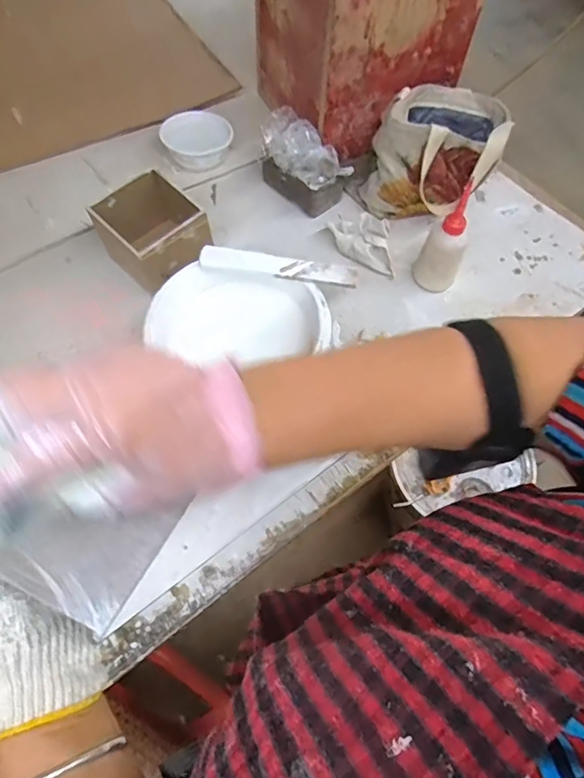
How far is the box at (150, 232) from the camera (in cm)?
71.0
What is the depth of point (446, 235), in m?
0.678
